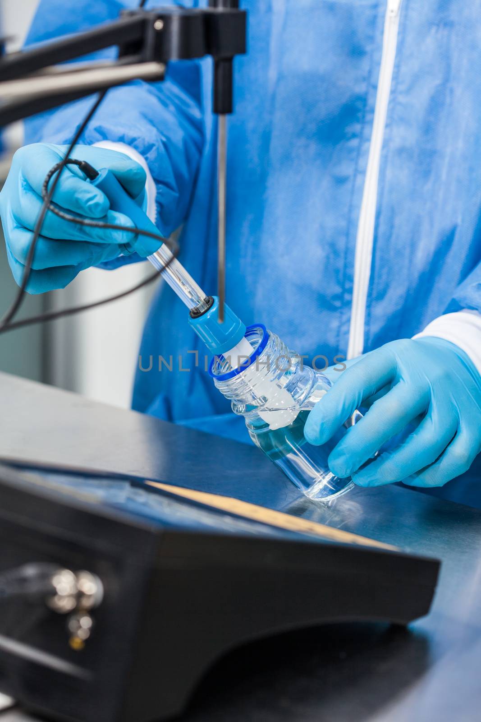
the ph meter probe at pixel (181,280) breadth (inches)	0.5
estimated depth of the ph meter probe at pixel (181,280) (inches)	26.6
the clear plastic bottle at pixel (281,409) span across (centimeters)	5.7
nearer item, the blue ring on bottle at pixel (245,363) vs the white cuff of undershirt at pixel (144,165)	blue ring on bottle
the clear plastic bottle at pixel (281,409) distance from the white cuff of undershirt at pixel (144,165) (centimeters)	26.0
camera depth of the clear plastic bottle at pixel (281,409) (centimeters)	67.2
